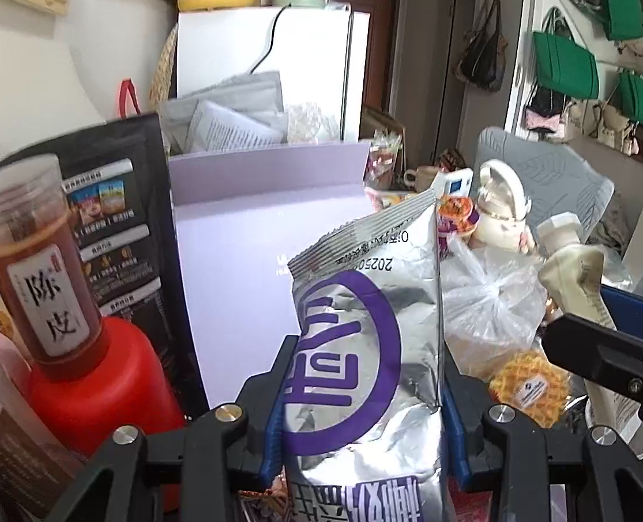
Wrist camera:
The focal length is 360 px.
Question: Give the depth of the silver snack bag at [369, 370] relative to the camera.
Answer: 8.8cm.

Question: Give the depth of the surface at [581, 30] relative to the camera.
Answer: 134.8cm.

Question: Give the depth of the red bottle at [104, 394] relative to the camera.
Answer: 16.7cm.

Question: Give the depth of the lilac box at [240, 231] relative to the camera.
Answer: 35.1cm.

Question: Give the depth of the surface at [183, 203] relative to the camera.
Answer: 35.2cm.

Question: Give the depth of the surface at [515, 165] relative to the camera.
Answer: 75.0cm.

